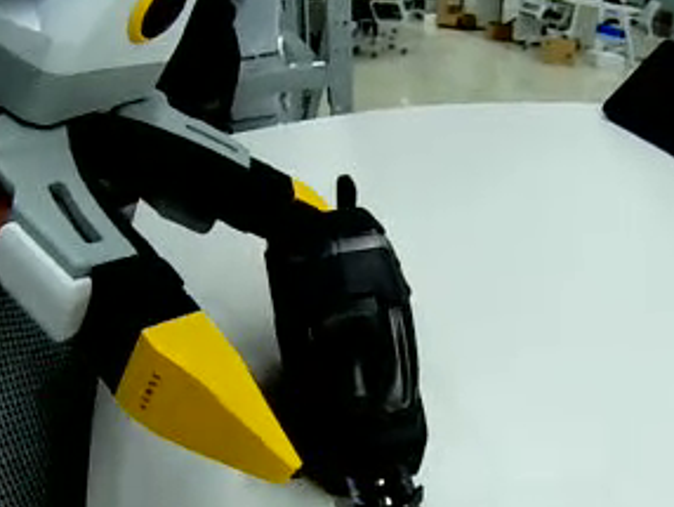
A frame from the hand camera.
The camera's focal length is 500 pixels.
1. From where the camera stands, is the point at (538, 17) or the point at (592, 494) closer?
The point at (592, 494).
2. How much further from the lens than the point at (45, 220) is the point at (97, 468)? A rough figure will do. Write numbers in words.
Eight centimetres.
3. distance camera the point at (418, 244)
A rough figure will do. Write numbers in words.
Thirty-one centimetres.
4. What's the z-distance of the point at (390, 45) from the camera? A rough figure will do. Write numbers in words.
Four hundred one centimetres.
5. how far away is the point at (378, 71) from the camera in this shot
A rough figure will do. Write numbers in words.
Three hundred twenty-nine centimetres.
